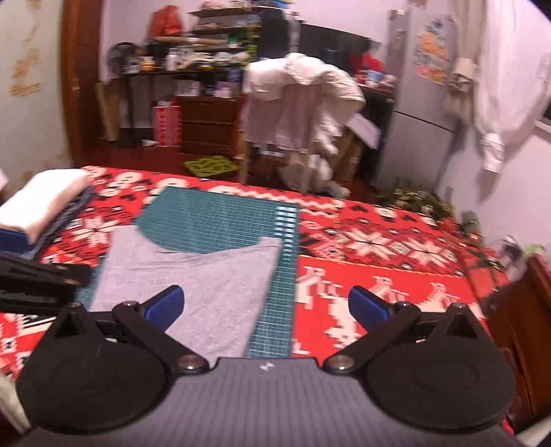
how far past point column 159, row 342 is point column 221, row 48, depth-wise
[A] 162.6 centimetres
[B] 705.1 centimetres
[C] 78.1 centimetres
[D] 338.6 centimetres
A
Ranking point column 187, row 333 and point column 346, row 212 by distance from the camera, which comes out farther?
[A] point column 187, row 333
[B] point column 346, row 212
B
Out of point column 179, row 126 and point column 147, row 125, which one is the farther away?
[A] point column 179, row 126
[B] point column 147, row 125
B
